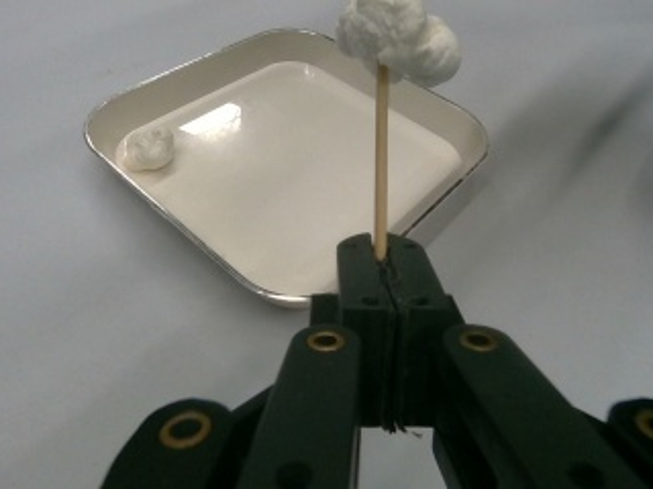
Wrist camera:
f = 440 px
Q: How do pixel (98, 31) and pixel (19, 208) compare, which is closer to the camera?
A: pixel (19, 208)
Q: What's the camera depth reading for pixel (247, 121)? (in mm)
A: about 234 mm
Q: Say the depth of pixel (645, 214). (in mm)
A: about 219 mm
Q: Find the depth of pixel (598, 280). (in mm)
A: about 191 mm
Q: What depth would a depth sensor at the camera report for pixel (449, 333)? (in mm)
A: about 73 mm
Q: How far is pixel (19, 208) away from pixel (98, 31)? (in mm)
A: about 151 mm
Q: Q: distance between pixel (598, 280) and pixel (645, 214)? (in mm)
A: about 58 mm
